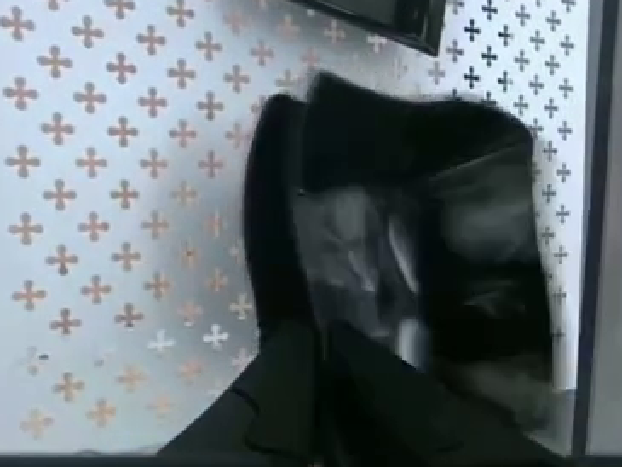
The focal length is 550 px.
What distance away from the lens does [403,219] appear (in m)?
0.14

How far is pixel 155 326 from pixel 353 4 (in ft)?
0.35

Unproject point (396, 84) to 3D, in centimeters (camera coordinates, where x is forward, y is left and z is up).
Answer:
(18.2, -2.7, 4.8)

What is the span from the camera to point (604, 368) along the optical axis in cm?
186.0

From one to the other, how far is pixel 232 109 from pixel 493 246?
0.08 meters

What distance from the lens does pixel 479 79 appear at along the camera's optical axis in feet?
0.66

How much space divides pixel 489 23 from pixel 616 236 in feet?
6.21

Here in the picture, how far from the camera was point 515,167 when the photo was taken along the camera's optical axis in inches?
5.97

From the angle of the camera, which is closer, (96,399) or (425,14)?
(96,399)

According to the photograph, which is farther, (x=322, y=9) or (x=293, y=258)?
(x=322, y=9)

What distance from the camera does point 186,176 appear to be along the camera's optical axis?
148 millimetres

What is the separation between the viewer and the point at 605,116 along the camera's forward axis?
1.81 metres

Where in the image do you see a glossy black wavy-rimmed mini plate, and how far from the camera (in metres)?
[437, 261], 0.145 metres

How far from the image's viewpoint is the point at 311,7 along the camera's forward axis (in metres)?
0.15

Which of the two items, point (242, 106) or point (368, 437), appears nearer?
point (368, 437)

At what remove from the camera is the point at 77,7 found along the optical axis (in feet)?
0.43

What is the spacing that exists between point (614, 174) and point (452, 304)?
76.35 inches

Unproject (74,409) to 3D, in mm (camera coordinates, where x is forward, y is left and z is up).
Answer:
(135, 60, -45)
